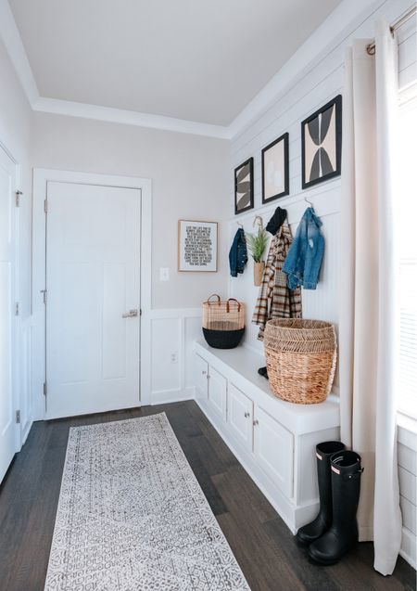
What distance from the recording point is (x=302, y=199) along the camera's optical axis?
7.28 feet

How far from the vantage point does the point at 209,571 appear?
1.41m

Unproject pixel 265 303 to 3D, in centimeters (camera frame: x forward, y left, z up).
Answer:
(247, -42, -6)

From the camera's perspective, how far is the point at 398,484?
4.83 ft

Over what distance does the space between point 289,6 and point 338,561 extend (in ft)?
9.02

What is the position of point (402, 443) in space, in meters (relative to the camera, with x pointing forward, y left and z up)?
(1.49, -0.87, -0.66)

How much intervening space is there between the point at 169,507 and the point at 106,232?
7.20 feet

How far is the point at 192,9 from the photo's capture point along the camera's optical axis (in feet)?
5.96

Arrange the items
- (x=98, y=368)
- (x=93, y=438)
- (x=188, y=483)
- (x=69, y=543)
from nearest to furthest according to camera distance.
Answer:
(x=69, y=543), (x=188, y=483), (x=93, y=438), (x=98, y=368)

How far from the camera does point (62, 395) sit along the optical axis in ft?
9.56

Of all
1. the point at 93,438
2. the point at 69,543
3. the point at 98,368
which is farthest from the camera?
the point at 98,368

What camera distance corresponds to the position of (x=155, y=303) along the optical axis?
3156 mm

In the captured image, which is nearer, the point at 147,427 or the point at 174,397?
the point at 147,427

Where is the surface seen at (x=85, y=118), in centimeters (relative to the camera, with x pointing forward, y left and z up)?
(288, 107, 154)

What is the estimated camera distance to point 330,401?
5.90 feet

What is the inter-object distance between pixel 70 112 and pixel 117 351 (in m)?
2.11

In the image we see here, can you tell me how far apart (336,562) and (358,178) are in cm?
173

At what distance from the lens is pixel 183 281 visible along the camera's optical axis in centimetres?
325

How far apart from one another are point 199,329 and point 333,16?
2524mm

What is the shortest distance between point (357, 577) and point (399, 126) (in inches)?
79.4

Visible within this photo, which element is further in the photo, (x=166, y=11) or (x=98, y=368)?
(x=98, y=368)

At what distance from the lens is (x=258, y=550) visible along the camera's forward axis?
1528mm

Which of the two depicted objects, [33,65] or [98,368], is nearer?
[33,65]
